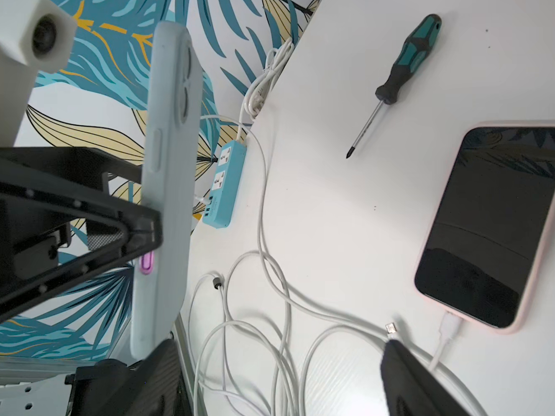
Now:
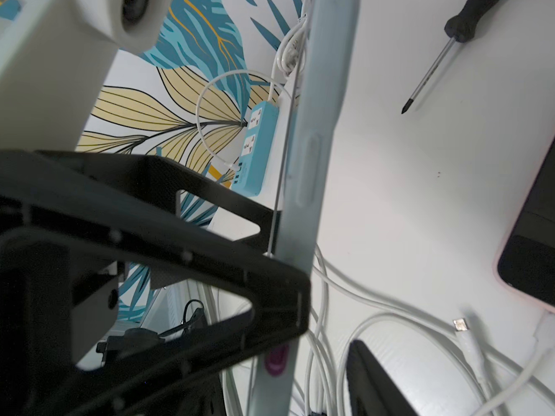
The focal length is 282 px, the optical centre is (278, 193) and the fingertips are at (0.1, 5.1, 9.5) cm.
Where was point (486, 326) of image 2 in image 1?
[410, 328]
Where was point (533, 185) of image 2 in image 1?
[438, 210]
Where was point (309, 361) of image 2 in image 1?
[275, 375]
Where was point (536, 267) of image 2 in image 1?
[438, 275]
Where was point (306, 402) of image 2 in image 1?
[272, 414]
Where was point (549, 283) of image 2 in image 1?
[447, 287]
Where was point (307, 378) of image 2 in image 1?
[273, 392]
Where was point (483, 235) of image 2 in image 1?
[406, 254]
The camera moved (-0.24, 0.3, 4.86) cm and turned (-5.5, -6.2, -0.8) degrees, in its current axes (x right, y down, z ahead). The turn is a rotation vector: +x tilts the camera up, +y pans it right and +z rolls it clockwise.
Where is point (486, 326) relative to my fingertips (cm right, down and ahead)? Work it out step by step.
Match in image 1: (410, 328)
Lens distortion: small
Without the rotation = (410, 328) rotated by (5.5, 6.2, 0.8) degrees = (441, 305)
Parallax in x = 441 - 486 = -45 px
Pixels from centre = 441 - 278 = 163 px
Depth = (focal length * move right - pixels from centre * move ahead) / parallax = (282 * (-0.24) - 163 * 4.86) / (-45) = (-67.68 - 792.18) / (-45) = -859.86 / (-45) = 19.1 cm
Right of the camera ≈ 14.1 cm
Down from the camera ≈ 8.4 cm
From the fingertips = (right, down, depth) - fingertips = (14.1, 8.4, 19.1) - (0.1, 5.1, 9.5) = (14.0, 3.3, 9.6) cm
Between the fingers? no
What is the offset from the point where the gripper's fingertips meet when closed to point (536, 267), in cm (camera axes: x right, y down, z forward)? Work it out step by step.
Match in image 1: (438, 275)
Lens distortion: small
Without the rotation = (438, 275) rotated by (5.5, 6.2, 0.8) degrees = (475, 254)
Parallax in x = 475 - 536 = -61 px
Pixels from centre = 475 - 278 = 197 px
Depth = (focal length * move right - pixels from centre * move ahead) / parallax = (282 * (-0.24) - 197 * 4.86) / (-61) = (-67.68 - 957.42) / (-61) = -1025.1 / (-61) = 16.8 cm
Right of the camera ≈ 15.4 cm
Down from the camera ≈ 4.1 cm
From the fingertips = (right, down, depth) - fingertips = (15.4, 4.1, 16.8) - (0.1, 5.1, 9.5) = (15.3, -1.0, 7.3) cm
Between the fingers? no
